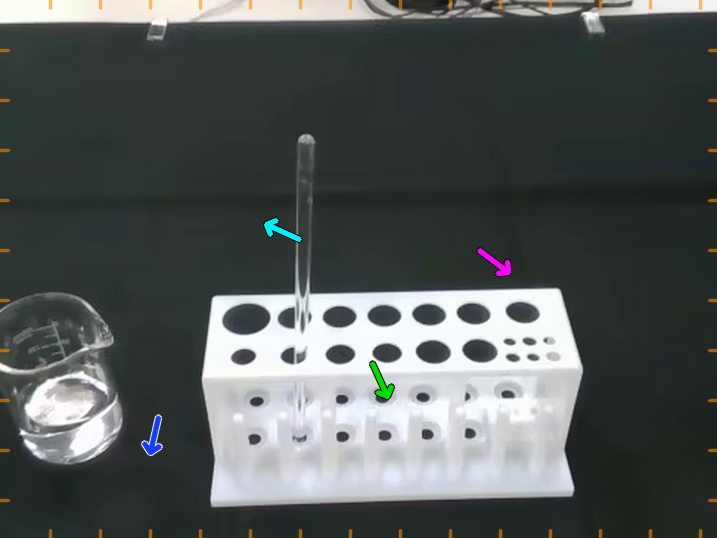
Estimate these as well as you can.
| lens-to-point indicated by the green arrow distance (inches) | 22 |
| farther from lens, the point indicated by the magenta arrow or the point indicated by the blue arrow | point indicated by the magenta arrow |
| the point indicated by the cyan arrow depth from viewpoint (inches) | 31 |
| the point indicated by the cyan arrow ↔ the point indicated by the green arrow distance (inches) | 10 |
